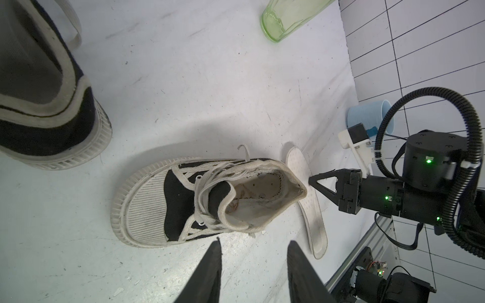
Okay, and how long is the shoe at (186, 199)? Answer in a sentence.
Taking its longest dimension, the shoe at (186, 199) measures about 23.0 centimeters.
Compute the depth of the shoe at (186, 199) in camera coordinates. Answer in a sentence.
From where the picture was taken, the shoe at (186, 199) is about 20.0 centimeters away.
